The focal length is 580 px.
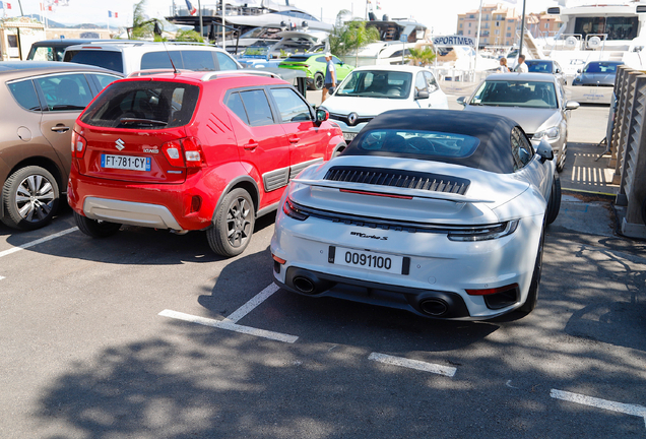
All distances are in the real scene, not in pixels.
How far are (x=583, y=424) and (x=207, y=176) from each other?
137 inches

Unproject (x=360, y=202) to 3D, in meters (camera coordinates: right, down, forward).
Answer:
(0.25, -0.11, 3.84)

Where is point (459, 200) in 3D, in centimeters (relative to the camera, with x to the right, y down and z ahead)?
(84, -12, 356)

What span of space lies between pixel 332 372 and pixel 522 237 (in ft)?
4.92

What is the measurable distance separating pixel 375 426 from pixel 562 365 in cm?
143

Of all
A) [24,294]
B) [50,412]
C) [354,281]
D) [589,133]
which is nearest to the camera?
[50,412]

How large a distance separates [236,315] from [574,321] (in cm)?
254

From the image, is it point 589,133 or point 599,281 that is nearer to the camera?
point 599,281

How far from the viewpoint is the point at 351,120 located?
8.03 m

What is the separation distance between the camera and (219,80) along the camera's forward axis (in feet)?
18.1

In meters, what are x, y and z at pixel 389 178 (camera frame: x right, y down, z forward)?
(0.45, -0.28, 3.89)

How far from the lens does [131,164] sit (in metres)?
5.10

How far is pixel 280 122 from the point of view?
629 cm

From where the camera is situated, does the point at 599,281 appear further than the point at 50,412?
Yes

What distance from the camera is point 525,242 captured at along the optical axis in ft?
12.3

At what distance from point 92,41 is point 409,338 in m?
9.32

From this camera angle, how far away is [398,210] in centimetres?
371

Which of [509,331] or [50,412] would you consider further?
[509,331]

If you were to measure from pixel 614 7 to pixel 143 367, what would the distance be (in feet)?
173

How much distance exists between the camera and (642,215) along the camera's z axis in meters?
6.20

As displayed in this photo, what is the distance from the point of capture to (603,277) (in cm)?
521

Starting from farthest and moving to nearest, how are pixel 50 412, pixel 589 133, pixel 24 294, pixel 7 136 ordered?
pixel 589 133 → pixel 7 136 → pixel 24 294 → pixel 50 412

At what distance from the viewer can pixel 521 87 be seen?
35.2 feet
